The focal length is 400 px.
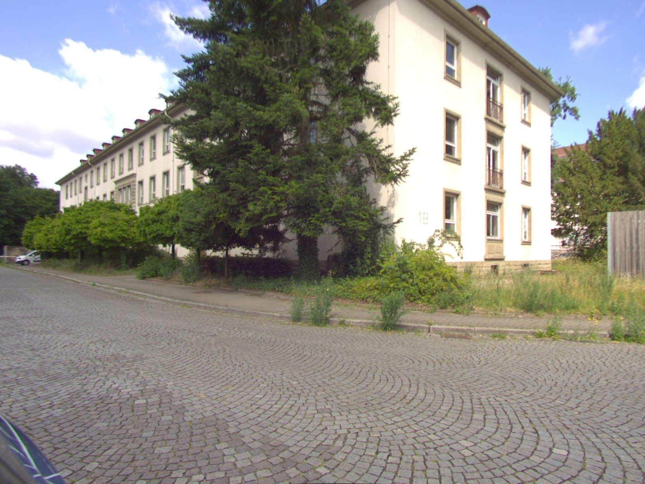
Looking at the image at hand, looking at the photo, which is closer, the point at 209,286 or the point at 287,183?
the point at 287,183

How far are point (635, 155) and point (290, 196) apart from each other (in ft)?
84.6

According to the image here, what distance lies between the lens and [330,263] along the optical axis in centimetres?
1769

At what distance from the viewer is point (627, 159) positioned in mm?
26182

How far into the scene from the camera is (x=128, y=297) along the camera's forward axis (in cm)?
1563

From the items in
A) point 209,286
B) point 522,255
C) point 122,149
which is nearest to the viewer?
point 209,286

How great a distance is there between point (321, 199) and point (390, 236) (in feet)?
13.8

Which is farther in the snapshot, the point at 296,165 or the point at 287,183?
the point at 287,183

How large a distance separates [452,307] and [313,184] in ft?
15.7

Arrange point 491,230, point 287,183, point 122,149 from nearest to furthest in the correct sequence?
point 287,183, point 491,230, point 122,149

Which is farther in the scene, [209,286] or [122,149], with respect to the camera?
[122,149]

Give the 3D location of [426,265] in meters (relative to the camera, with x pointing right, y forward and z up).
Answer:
(2.88, 10.96, -0.63)

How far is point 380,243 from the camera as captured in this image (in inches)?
617

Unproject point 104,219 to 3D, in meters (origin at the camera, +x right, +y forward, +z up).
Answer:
(-14.56, 27.50, 1.47)

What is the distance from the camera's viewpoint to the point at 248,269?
20.4 metres

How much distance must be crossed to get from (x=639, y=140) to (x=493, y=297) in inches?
967

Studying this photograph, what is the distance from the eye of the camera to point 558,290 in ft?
30.6

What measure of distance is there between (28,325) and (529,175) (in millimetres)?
24897

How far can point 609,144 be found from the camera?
27.2 meters

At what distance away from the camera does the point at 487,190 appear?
20.1m

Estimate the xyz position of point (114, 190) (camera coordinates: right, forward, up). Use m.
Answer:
(-21.34, 42.28, 5.18)

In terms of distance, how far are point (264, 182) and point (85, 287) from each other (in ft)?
44.4

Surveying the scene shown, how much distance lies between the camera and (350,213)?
11.9 metres
